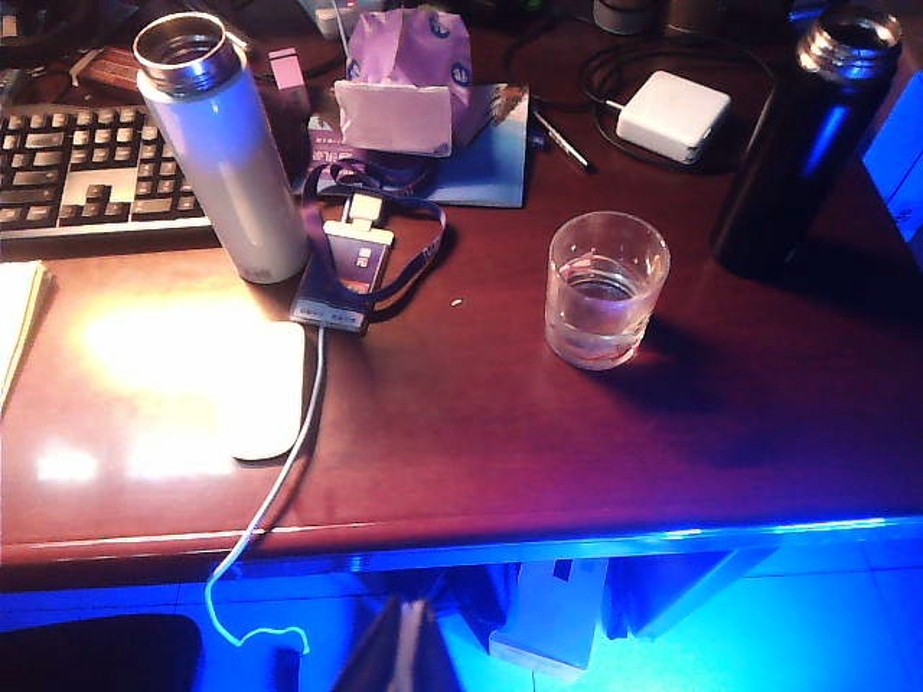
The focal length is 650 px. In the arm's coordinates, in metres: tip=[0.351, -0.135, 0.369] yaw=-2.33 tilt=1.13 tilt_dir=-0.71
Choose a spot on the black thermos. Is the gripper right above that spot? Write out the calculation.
Black thermos: pixel (801, 137)
Spot straight below the gripper: below the picture
Offset right in the picture ~ 0.198 m
Offset up in the picture ~ 0.334 m
Picture right, in the arm's axes = (cos(yaw), sin(yaw)) = (cos(-2.33), sin(-2.33)) = (-0.688, -0.725)
Picture up, in the arm's axes = (-sin(yaw), cos(yaw)) = (0.725, -0.688)
Move = offset right * picture right + offset up * picture up = 0.198 * (-0.688, -0.725) + 0.334 * (0.725, -0.688) = (0.106, -0.373) m
Target = tip + move = (0.351, -0.135) + (0.106, -0.373) = (0.457, -0.508) m
Distance to move = sqrt(0.106**2 + (-0.373)**2) = 0.388 m
Lined up (within 0.02 m)? 0.388 >= 0.02, so no
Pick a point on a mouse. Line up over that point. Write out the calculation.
Mouse: pixel (267, 391)
Spot straight below the gripper: below the picture
Offset right in the picture ~ -0.170 m
Offset up in the picture ~ 0.226 m
Picture right, in the arm's axes = (cos(yaw), sin(yaw)) = (cos(-2.33), sin(-2.33)) = (-0.688, -0.725)
Picture up, in the arm's axes = (-sin(yaw), cos(yaw)) = (0.725, -0.688)
Move = offset right * picture right + offset up * picture up = -0.170 * (-0.688, -0.725) + 0.226 * (0.725, -0.688) = (0.281, -0.032) m
Target = tip + move = (0.351, -0.135) + (0.281, -0.032) = (0.632, -0.167) m
Distance to move = sqrt(0.281**2 + (-0.032)**2) = 0.283 m
Already lined up (within 0.02 m)? 0.283 >= 0.02, so no
